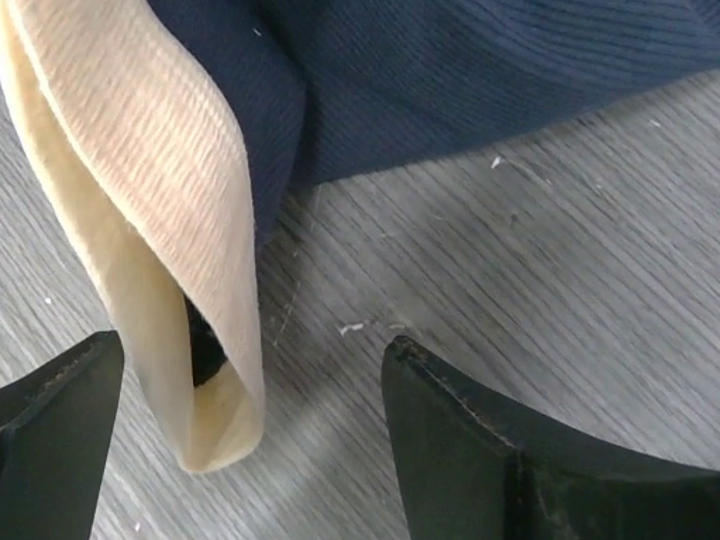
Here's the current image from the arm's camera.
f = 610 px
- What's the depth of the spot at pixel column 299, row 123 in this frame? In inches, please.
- 5.9 inches from the camera.
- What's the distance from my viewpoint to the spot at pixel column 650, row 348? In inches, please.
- It's 6.2 inches away.
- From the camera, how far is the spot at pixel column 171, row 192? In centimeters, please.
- Close to 10.2 centimeters.
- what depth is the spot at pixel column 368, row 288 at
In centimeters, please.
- 16.9 centimeters, roughly.
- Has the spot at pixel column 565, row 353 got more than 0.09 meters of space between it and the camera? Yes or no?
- Yes.
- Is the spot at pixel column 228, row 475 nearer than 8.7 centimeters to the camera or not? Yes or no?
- No.
